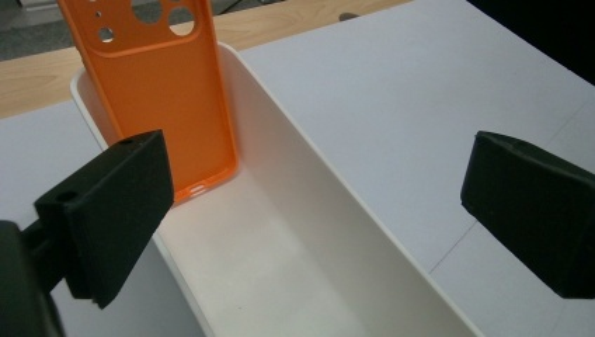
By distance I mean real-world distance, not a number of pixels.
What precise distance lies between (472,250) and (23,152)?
1.224 feet

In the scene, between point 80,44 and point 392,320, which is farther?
point 392,320

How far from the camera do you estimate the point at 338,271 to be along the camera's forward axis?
20.6 centimetres

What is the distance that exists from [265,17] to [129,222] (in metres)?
0.427

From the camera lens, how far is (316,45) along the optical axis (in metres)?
0.385

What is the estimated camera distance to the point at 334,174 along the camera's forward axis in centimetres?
16.2

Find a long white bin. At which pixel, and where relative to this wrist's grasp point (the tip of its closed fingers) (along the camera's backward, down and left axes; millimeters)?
(295, 232), offset (-124, 53, 6)

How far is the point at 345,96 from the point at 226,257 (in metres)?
0.219

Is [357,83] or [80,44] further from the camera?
[357,83]

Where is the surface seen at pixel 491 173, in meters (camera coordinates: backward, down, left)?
(-0.080, 0.001, -0.051)

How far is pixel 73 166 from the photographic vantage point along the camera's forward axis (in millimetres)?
232

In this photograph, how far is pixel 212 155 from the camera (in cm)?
23.7

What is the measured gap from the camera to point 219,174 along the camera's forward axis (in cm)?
24.7

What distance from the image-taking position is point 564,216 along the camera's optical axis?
63 millimetres

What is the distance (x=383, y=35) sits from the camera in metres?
0.436

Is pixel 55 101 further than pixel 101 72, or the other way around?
pixel 55 101

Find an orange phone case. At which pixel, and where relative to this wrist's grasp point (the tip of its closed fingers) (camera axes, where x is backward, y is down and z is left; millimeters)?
(164, 91), offset (-87, -44, 90)

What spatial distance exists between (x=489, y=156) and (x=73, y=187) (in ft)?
0.324

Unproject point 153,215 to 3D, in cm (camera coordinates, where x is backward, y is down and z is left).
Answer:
(-8.2, 1.3, 3.9)
